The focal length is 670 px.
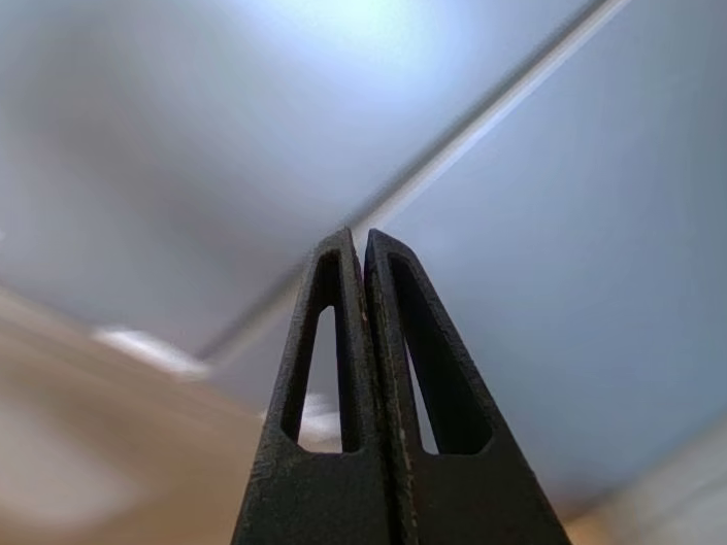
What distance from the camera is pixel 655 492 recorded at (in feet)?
3.519

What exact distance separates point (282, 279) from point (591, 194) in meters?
0.281

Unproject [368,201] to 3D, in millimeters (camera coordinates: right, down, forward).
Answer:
(2, -57, 532)

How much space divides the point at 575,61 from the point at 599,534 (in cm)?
83.2

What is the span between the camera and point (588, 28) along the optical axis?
0.504m

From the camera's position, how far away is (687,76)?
55.9 centimetres

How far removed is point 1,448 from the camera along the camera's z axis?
656 mm

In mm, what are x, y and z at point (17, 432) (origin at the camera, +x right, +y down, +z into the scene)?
(-353, 162, 651)

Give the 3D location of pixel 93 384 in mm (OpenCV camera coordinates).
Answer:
(-272, 112, 650)

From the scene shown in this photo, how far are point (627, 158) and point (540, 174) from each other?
8.3cm

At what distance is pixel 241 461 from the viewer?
81.0 centimetres

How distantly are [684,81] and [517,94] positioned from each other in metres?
0.149

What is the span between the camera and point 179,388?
0.699 metres

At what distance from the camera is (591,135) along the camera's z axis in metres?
0.562

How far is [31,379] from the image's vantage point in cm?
61.6

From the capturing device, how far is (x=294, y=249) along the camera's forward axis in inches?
20.98

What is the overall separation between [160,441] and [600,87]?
567mm
